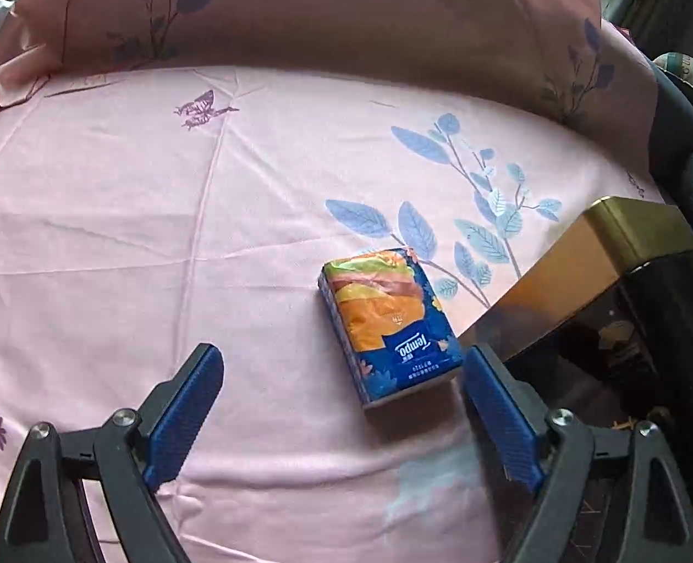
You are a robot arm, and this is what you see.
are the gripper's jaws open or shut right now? the jaws are open, with a wide gap between them.
Quick one: depth of the pink sheet at (127, 227) in millimeters? 172 mm
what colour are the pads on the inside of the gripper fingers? blue
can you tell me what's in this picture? a gripper reaches over a printed fabric with leaves and a butterfly on it, where a small tempo pack lies next to a dark box with gold edging.
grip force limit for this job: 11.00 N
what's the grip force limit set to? 11.00 N
For the log: distance between the pink sheet at (127, 227) and the tissue pack at (389, 329) in millimeters? 163 mm
